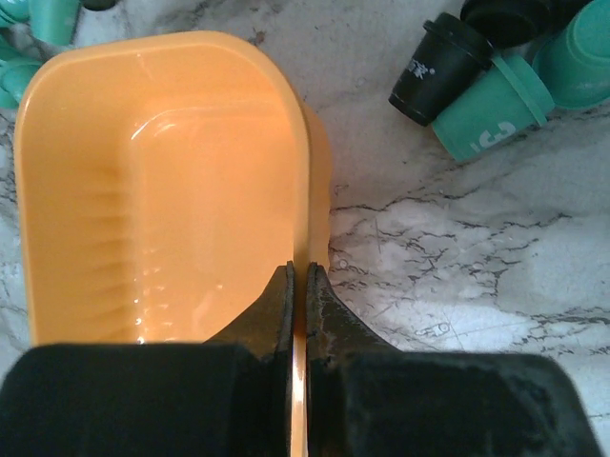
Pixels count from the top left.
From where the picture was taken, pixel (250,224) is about 21.7 cm away.
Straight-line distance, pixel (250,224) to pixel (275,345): 14.8 cm.
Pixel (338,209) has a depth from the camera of 21.7 cm.
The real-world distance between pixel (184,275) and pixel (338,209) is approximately 10.5 cm.
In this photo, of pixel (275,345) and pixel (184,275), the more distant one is pixel (184,275).
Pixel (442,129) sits 17.1 cm from the camera.
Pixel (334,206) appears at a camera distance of 21.8 cm.
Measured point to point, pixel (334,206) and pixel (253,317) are 13.4 cm apart.
